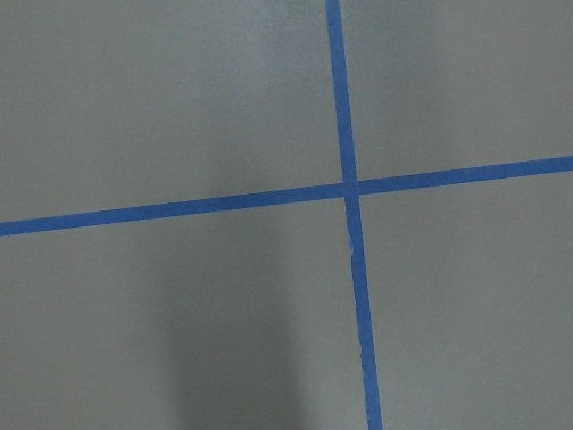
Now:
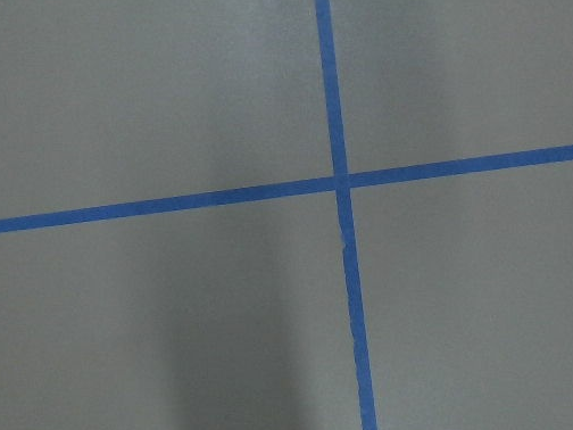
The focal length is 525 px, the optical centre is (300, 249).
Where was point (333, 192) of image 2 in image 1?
[342, 199]
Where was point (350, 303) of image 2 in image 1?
[358, 309]
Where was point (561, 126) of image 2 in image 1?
[569, 136]
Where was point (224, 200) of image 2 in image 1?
[233, 206]
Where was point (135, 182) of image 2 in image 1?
[144, 186]
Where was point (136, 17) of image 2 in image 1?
[147, 22]
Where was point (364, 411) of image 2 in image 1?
[370, 417]
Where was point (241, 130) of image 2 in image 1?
[250, 136]
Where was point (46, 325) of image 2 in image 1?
[52, 329]
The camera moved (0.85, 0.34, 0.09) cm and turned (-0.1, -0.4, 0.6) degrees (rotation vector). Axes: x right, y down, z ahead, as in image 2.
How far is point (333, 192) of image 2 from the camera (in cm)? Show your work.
Same point in image 1: (342, 199)
Lens distortion: small
With the camera's turn undone = (342, 199) rotated by (0.1, 0.4, -0.6) degrees = (345, 198)
Shift in x = 345 − 333 = 12 px
Pixels from centre = 345 − 300 = 45 px
Depth = (focal length × move right − pixels from centre × move ahead) / shift = (525 × 0.85 − 45 × 0.09) / 12 = (446.25 − 4.05) / 12 = 442.2 / 12 = 36.9 cm
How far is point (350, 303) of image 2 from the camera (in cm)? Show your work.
Same point in image 1: (358, 309)
Lens distortion: small
With the camera's turn undone = (358, 309) rotated by (0.1, 0.4, -0.6) degrees = (362, 307)
Shift in x = 362 − 350 = 12 px
Pixels from centre = 362 − 300 = 62 px
Depth = (focal length × move right − pixels from centre × move ahead) / shift = (525 × 0.85 − 62 × 0.09) / 12 = (446.25 − 5.58) / 12 = 440.67 / 12 = 36.7 cm
